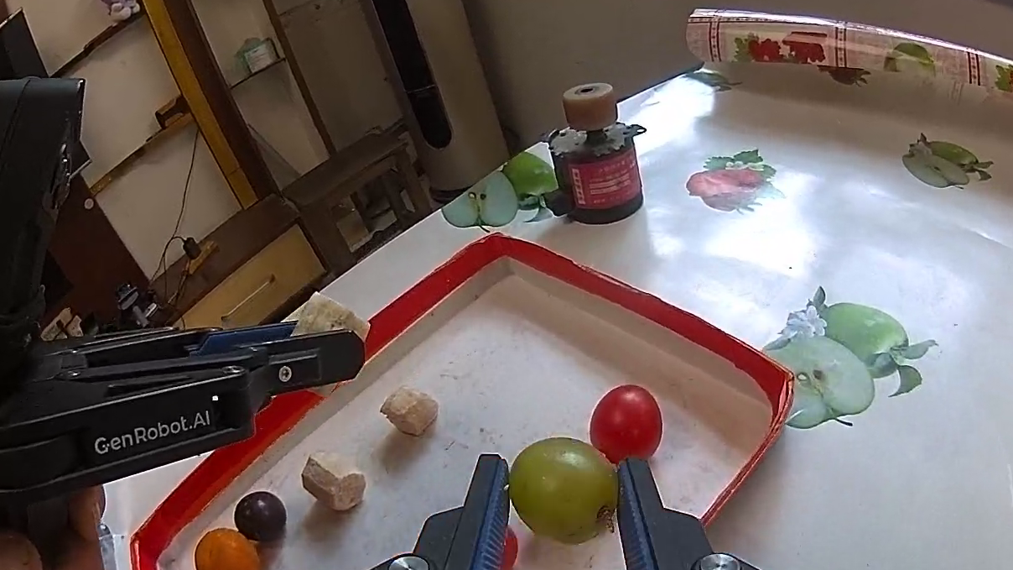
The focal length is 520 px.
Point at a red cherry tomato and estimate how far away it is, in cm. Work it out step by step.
Position in the image: (627, 423)
Edges: (590, 429), (662, 417)
Span in pixels = sqrt((662 - 590)^2 + (429 - 417)^2) = 73 px
Actual span ≈ 2.9 cm
Depth = focal length * actual span / span in pixels = 520 * 2.9 / 73 = 20.7 cm
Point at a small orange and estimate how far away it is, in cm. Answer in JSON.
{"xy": [227, 562], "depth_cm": 18.9}
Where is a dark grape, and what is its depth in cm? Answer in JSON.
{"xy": [261, 515], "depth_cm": 21.3}
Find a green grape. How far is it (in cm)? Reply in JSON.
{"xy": [563, 490], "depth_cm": 10.9}
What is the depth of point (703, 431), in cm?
22.0
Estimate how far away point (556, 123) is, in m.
1.97
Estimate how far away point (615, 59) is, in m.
1.54
